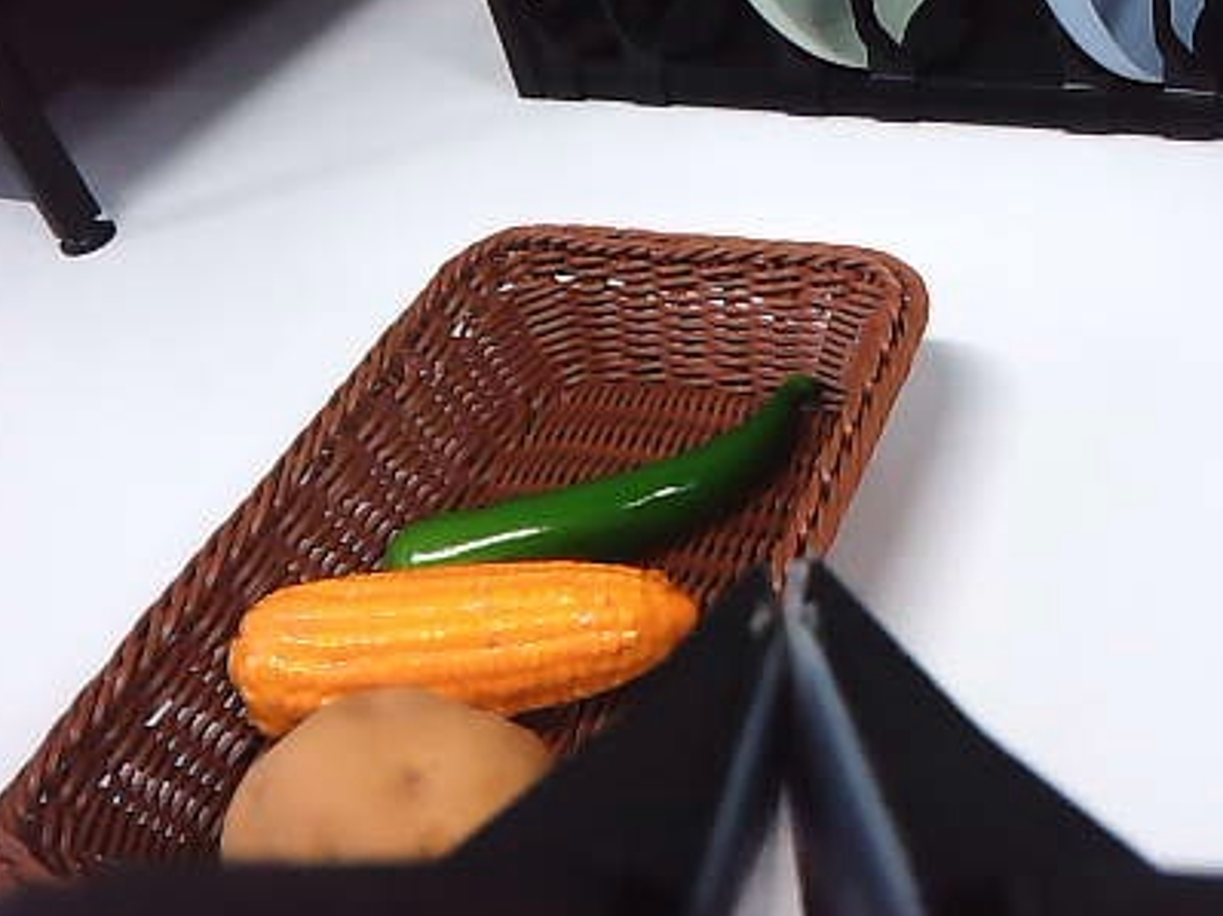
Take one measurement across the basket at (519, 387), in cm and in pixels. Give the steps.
Actual size ≈ 28.2 cm
Opposite edges: (104, 663), (911, 269)
Size in the image = √((911 - 104)² + (663 - 269)²) = 898 px
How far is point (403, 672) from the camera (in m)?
0.40
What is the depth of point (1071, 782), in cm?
39.6
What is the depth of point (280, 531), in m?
0.45
